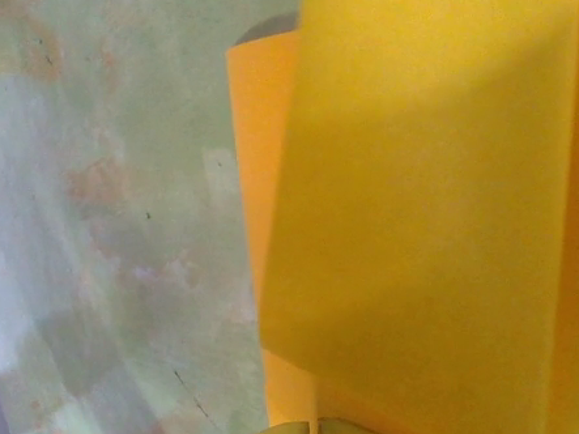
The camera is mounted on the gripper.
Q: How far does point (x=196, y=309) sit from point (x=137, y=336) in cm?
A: 4.9
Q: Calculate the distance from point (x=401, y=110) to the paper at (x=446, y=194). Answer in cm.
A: 1.2
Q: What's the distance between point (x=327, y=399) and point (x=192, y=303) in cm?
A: 5.2
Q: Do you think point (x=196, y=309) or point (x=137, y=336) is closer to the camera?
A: point (x=196, y=309)
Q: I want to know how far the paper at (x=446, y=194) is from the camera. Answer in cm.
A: 6.2
